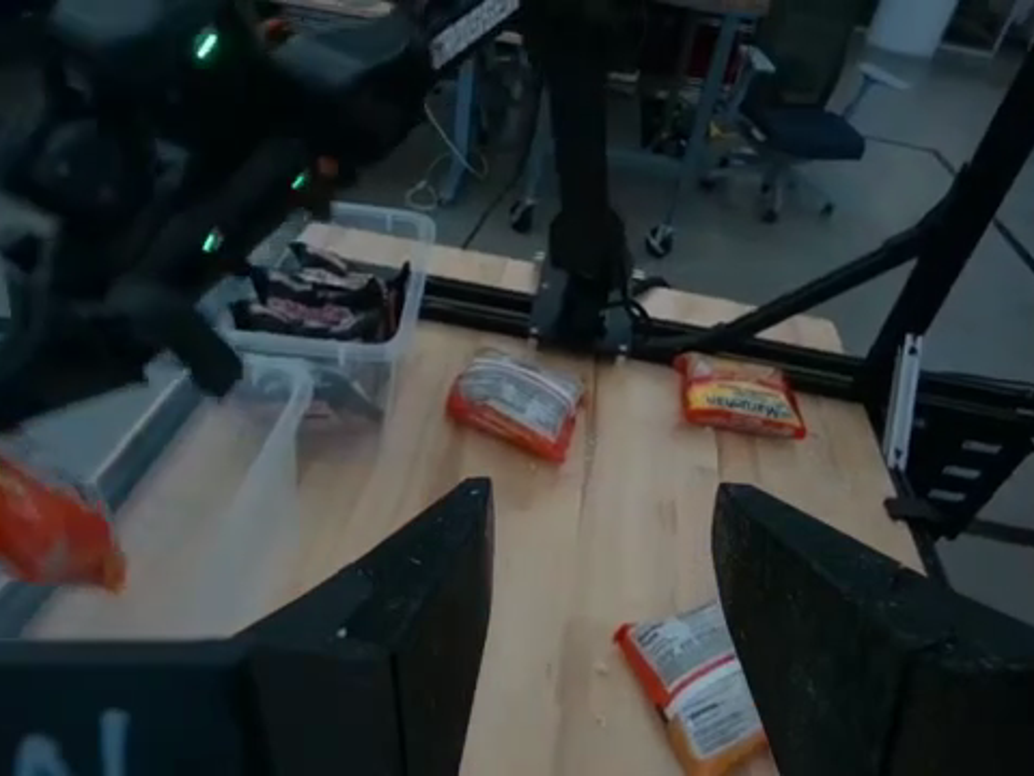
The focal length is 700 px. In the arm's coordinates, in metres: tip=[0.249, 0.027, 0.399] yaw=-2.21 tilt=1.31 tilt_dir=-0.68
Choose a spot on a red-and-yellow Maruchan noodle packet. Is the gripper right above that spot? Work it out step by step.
Red-and-yellow Maruchan noodle packet: pixel (7, 514)
Where the gripper would land: below the image
Error right in the image ≈ -0.229 m
Error up in the image ≈ 0.142 m
Image right, in the arm's axes = (cos(yaw), sin(yaw)) = (cos(-2.21), sin(-2.21)) = (-0.597, -0.803)
Image up, in the arm's axes = (-sin(yaw), cos(yaw)) = (0.803, -0.597)
Move = error right * image right + error up * image up = -0.229 * (-0.597, -0.803) + 0.142 * (0.803, -0.597) = (0.251, 0.099) m
Goal = tip + move = (0.249, 0.027) + (0.251, 0.099) = (0.500, 0.126) m
Distance to move = sqrt(0.251^2 + 0.099^2) = 0.270 m
Lined up (within 0.02 m)? 0.270 >= 0.02, so no
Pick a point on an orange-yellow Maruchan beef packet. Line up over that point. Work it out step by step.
Orange-yellow Maruchan beef packet: pixel (677, 647)
Where the gripper would land: below the image
Error right in the image ≈ 0.134 m
Error up in the image ≈ 0.233 m
Image right, in the arm's axes = (cos(yaw), sin(yaw)) = (cos(-2.21), sin(-2.21)) = (-0.597, -0.803)
Image up, in the arm's axes = (-sin(yaw), cos(yaw)) = (0.803, -0.597)
Move = error right * image right + error up * image up = 0.134 * (-0.597, -0.803) + 0.233 * (0.803, -0.597) = (0.107, -0.247) m
Goal = tip + move = (0.249, 0.027) + (0.107, -0.247) = (0.356, -0.220) m
Distance to move = sqrt(0.107^2 + (-0.247)^2) = 0.269 m
Already lined up (within 0.02 m)? 0.269 >= 0.02, so no
